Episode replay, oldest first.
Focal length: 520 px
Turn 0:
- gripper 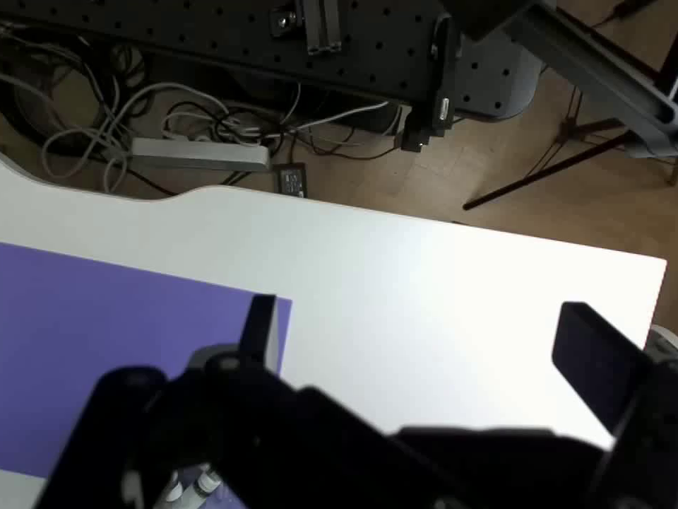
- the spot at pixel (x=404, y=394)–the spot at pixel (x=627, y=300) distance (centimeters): 26
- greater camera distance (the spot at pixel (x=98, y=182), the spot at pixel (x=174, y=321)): spot at pixel (x=98, y=182)
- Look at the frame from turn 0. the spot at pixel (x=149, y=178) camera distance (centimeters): 136
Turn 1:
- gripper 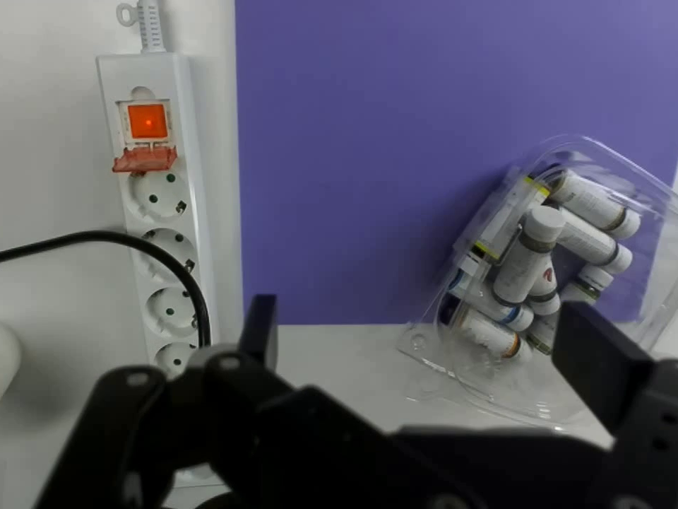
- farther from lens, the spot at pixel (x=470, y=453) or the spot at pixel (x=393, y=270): spot at pixel (x=393, y=270)
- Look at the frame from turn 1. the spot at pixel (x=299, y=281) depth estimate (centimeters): 40
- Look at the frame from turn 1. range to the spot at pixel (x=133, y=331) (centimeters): 40
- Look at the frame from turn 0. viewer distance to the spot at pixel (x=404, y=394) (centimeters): 57
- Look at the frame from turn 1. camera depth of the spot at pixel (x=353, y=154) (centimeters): 37
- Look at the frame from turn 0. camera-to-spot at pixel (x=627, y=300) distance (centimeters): 57
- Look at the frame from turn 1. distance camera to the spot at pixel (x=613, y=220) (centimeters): 38
